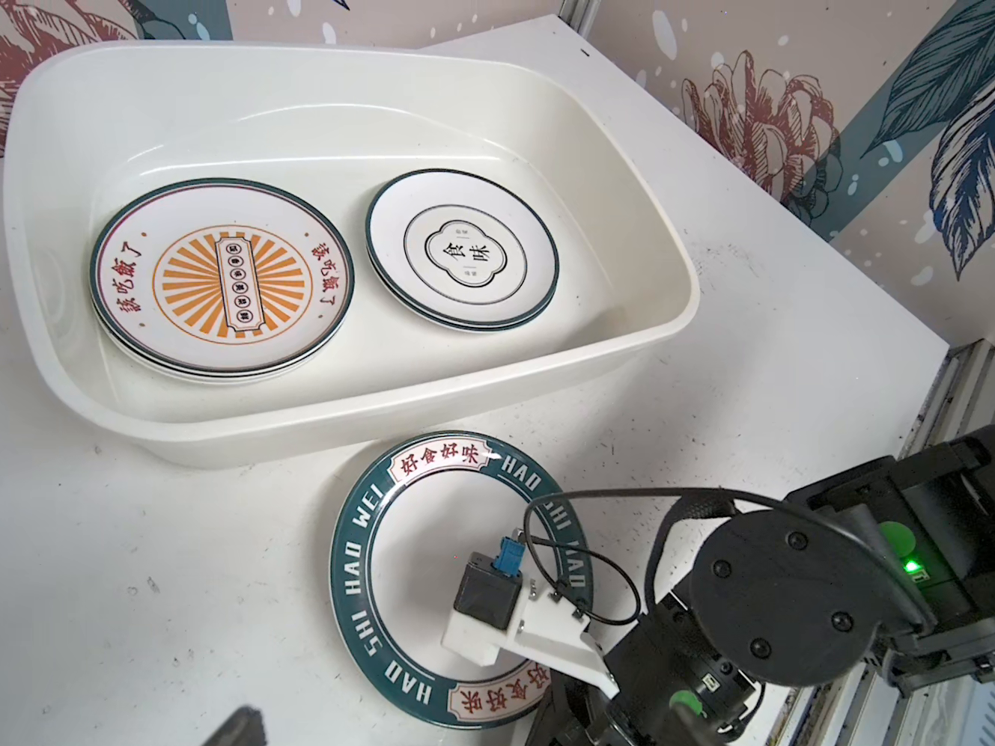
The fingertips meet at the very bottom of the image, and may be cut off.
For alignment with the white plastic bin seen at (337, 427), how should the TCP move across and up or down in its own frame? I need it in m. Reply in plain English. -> In the gripper's own frame, pointing the fingers straight at the white plastic bin seen at (337, 427) calls for a shift of 0.070 m to the left and 0.043 m down.
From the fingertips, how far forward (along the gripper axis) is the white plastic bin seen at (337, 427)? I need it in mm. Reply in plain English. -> Counting only the direction the gripper points, the white plastic bin seen at (337, 427) is ahead of the jaw tips by 214 mm.
